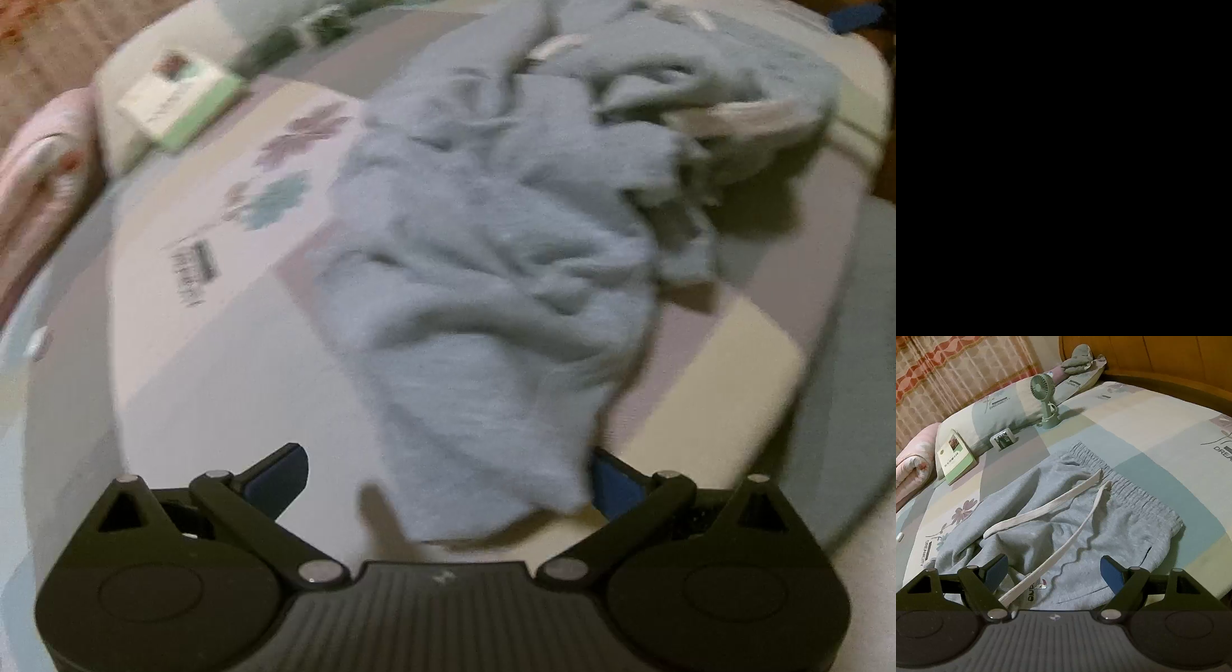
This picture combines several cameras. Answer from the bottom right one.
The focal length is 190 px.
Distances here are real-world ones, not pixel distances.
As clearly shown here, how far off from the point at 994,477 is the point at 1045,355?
7.308 feet

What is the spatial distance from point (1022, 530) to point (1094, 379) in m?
0.919

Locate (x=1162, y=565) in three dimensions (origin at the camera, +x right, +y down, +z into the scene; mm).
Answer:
(124, 75, 208)

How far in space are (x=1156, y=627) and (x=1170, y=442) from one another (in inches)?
15.85

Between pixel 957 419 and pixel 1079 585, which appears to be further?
pixel 957 419

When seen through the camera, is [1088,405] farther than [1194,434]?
Yes

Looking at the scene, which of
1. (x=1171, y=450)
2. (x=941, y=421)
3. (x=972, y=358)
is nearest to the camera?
(x=1171, y=450)

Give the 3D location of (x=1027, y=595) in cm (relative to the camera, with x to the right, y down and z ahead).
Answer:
(-4.9, 12.4, 23.4)

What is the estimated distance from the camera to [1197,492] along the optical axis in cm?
24.9

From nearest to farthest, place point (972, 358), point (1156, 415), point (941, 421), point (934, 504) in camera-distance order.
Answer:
point (1156, 415)
point (934, 504)
point (972, 358)
point (941, 421)

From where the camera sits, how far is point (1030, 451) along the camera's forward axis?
1.908ft

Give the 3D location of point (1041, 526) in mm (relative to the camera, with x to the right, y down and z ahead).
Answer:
(-38, 37, 316)

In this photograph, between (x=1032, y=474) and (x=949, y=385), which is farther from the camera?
(x=949, y=385)

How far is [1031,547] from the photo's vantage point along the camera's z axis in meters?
0.281

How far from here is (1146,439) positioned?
15.36 inches

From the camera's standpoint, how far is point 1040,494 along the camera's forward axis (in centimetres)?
36.7

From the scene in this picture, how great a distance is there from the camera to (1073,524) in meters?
0.306

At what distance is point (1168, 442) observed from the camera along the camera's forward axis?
354 mm

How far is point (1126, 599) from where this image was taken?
63mm

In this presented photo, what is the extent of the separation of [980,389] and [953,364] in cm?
53.2

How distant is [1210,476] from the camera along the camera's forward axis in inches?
10.01

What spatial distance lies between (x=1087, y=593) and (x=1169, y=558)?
0.374ft

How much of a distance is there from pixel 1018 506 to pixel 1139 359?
728 mm
